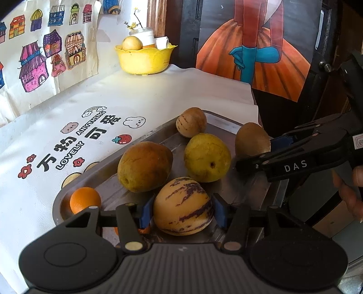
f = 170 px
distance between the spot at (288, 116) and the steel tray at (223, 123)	781 millimetres
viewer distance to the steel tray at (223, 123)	295 millimetres
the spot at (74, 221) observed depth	71 millimetres
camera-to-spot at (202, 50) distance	718 millimetres
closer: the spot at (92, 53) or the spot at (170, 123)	the spot at (170, 123)
